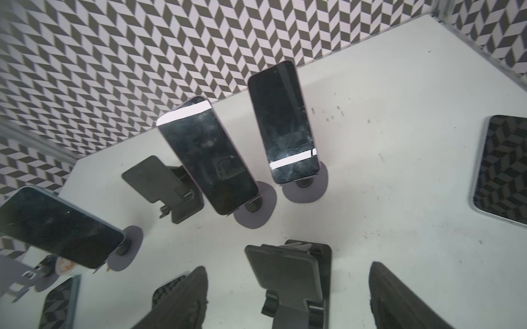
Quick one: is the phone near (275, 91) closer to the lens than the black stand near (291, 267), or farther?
farther

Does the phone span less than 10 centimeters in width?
yes

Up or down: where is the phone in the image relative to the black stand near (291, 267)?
up

